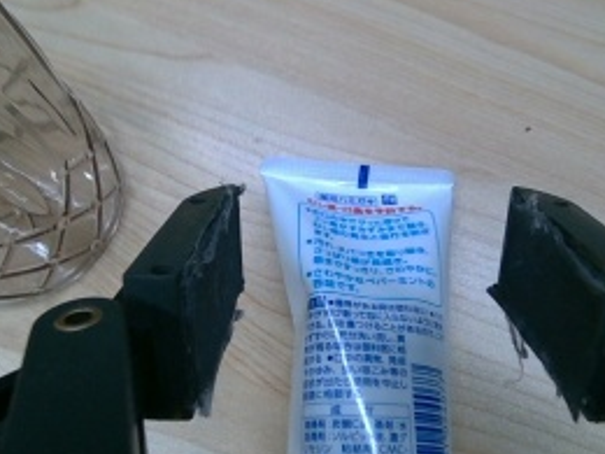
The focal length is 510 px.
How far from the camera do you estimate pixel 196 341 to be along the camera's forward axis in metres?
0.075

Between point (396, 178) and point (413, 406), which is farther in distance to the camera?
point (396, 178)

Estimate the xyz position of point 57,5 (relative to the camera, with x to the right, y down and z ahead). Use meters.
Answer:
(-0.101, -0.091, 0.210)

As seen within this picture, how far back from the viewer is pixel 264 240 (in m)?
0.167

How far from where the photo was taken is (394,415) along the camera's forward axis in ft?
0.373

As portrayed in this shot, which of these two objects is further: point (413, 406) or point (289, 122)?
point (289, 122)

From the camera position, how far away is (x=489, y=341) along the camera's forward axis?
150 millimetres

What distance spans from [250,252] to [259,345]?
1.17 inches

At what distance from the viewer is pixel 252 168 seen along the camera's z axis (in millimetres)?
177

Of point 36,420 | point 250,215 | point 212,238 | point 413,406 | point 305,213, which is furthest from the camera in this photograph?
point 250,215

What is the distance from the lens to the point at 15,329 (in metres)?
0.164

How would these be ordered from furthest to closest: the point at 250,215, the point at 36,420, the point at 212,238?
the point at 250,215 → the point at 212,238 → the point at 36,420

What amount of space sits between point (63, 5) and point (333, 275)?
16.8cm

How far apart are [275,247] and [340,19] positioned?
97 mm

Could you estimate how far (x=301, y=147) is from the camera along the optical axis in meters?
0.178

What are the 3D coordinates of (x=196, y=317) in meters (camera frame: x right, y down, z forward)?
(-0.015, 0.013, 0.076)

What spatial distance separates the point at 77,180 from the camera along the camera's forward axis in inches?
5.69

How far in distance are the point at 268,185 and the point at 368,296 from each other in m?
0.047

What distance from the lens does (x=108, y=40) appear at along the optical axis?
20.1 cm

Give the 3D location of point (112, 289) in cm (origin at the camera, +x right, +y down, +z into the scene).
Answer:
(-6.0, 2.0, 16.5)

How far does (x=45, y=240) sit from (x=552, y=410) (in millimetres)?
151

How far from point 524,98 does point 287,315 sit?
115 mm
